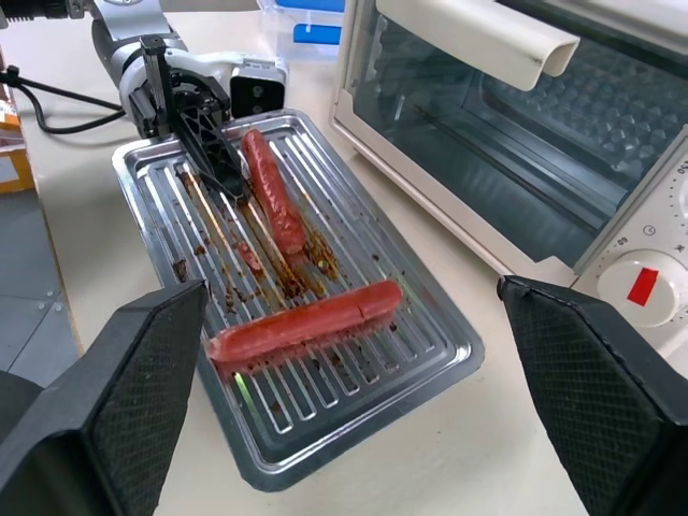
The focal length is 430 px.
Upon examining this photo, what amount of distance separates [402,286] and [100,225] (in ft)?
0.779

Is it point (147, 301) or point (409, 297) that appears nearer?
point (147, 301)

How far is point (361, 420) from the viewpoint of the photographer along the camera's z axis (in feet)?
0.699

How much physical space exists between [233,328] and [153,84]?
0.570 ft

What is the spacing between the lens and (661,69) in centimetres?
21.8

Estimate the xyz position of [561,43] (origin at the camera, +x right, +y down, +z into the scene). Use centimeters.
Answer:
(10.7, -10.3, 20.1)

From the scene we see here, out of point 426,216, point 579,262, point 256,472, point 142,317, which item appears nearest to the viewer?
point 142,317

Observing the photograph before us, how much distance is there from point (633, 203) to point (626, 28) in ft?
0.295

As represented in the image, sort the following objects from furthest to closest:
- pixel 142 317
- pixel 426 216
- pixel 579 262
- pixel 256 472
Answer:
pixel 426 216
pixel 579 262
pixel 256 472
pixel 142 317

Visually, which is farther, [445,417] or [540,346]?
[445,417]

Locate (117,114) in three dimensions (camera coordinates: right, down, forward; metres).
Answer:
(-0.213, -0.139, 0.406)

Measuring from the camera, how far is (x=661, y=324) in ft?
0.736

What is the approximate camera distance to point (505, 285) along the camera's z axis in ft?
0.328

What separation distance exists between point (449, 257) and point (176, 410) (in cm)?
28.8

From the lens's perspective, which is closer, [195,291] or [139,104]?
[195,291]

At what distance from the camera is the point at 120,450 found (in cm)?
6.0

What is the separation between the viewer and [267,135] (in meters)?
0.311

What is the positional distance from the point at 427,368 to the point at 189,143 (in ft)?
0.678

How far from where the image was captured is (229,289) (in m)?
0.251

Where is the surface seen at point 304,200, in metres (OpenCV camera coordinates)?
(-0.023, -0.040, 0.292)

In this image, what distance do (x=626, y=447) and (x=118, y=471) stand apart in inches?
2.88

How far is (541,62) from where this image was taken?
205 millimetres

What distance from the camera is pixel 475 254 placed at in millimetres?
321
